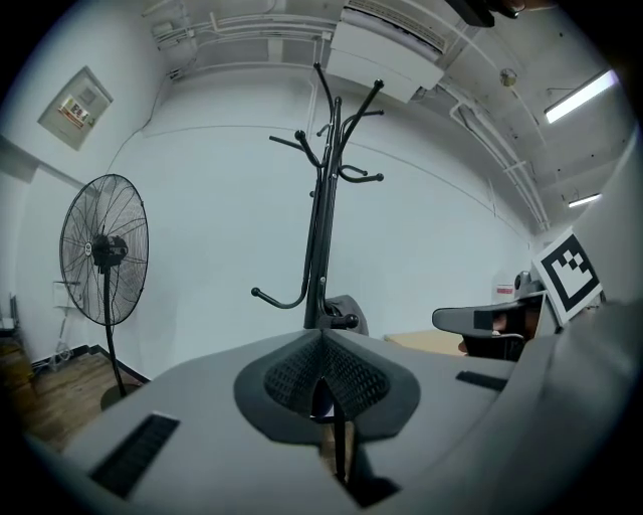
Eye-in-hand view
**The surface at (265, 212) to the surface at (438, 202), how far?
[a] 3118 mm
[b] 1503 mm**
b

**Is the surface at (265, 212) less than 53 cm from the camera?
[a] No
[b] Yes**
a

